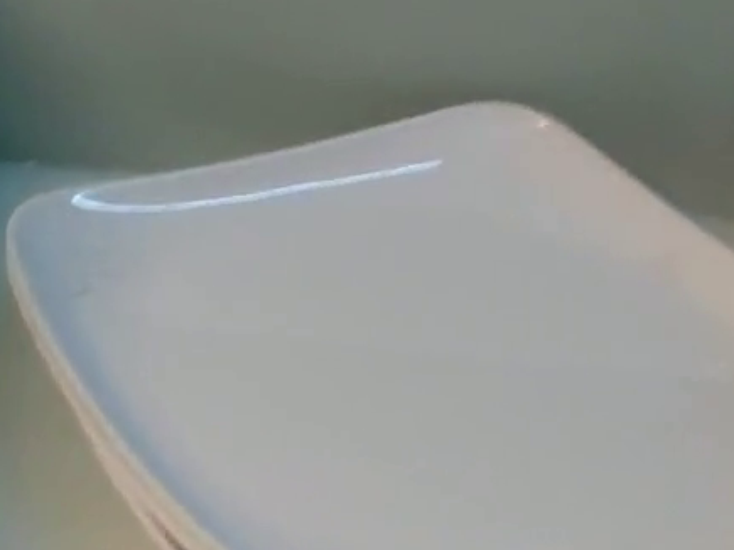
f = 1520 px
**Question:** what is distance of pixel (179, 346) to the camera
[A] 18.9in
[B] 13.0in
**Answer:** A

**Question:** I'd like the distance from the camera to pixel (696, 471).
[A] 30.1in
[B] 18.2in
[C] 82.4in
[D] 49.8in
**Answer:** B

**Question:** Camera distance of pixel (439, 139)?
[A] 23.3in
[B] 36.2in
**Answer:** A

**Question:** Distance from pixel (696, 471) to pixel (324, 523)?
[A] 4.5in
[B] 8.3in
**Answer:** A

**Question:** How far back from the lens is pixel (731, 365)?
[A] 88.1in
[B] 41.7in
[C] 19.7in
**Answer:** C

**Question:** Distance from camera: which is greater, pixel (213, 436) or pixel (48, 135)?
[A] pixel (48, 135)
[B] pixel (213, 436)
**Answer:** A

**Question:** If I'm looking through this camera, how far away is pixel (324, 523)?
[A] 8.4in
[B] 16.9in
**Answer:** B

